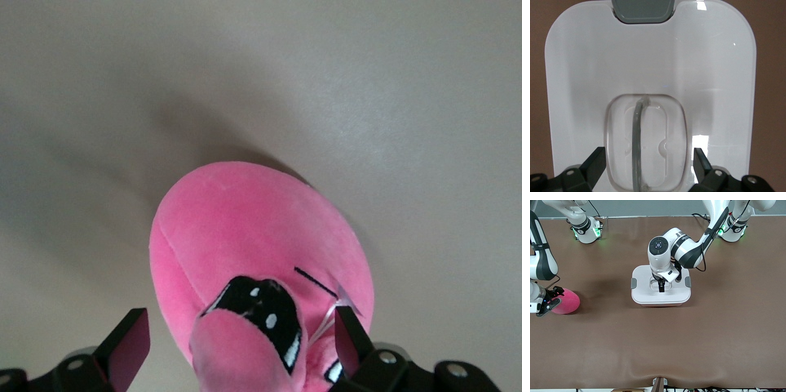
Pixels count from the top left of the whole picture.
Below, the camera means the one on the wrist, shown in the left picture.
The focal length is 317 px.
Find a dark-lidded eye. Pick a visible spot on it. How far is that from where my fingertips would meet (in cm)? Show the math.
Where the fingertips would meet: pixel (241, 312), depth ≈ 16.4 cm
Dark-lidded eye: pixel (261, 310), depth ≈ 13.3 cm
Forward = object depth - fingertip depth = 13.3 - 16.4 = -3.1 cm
Right of the fingertips ≈ 1.0 cm
Down from the fingertips ≈ -1.2 cm
Straight-line distance = √(forward² + right² + down²) = √((-3.1)² + 1.0² + (-1.2)²) = 3.5 cm
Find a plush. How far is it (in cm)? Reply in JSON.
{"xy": [245, 228], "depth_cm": 17.5}
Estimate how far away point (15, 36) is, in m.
0.257
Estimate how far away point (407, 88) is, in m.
0.253
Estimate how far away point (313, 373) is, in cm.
14.3
